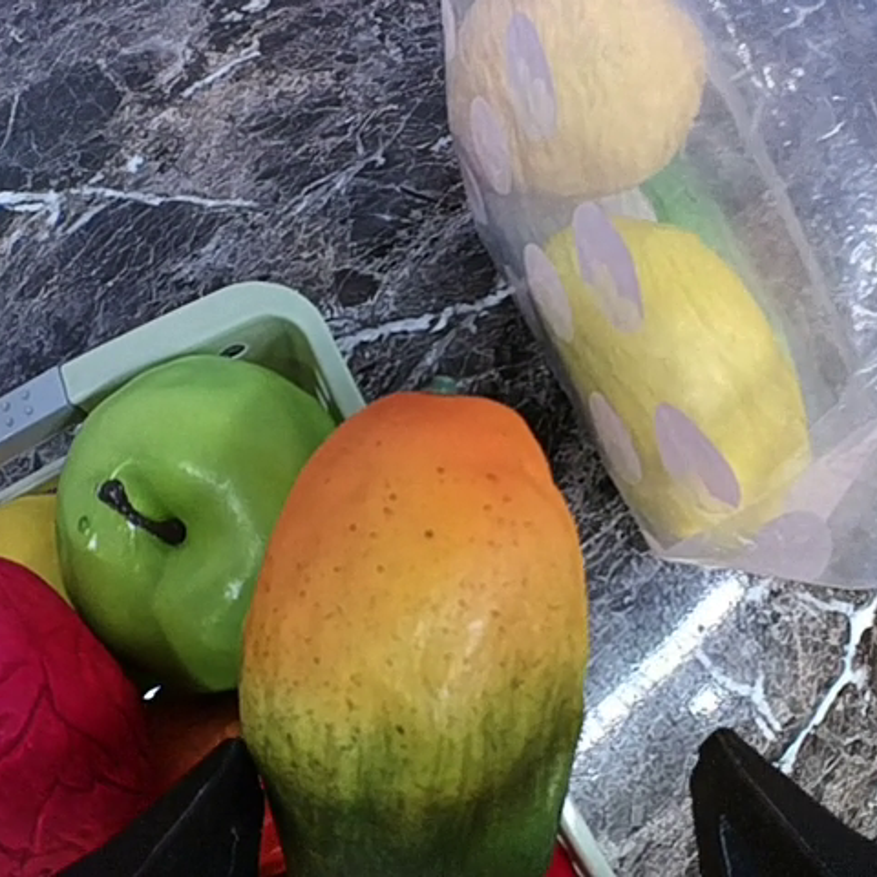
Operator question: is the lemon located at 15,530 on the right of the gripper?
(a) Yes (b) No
(b) No
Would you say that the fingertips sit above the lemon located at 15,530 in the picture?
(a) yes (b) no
(b) no
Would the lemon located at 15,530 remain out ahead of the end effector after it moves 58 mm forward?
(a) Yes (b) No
(b) No
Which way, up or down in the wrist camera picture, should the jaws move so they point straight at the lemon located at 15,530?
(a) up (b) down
(a) up
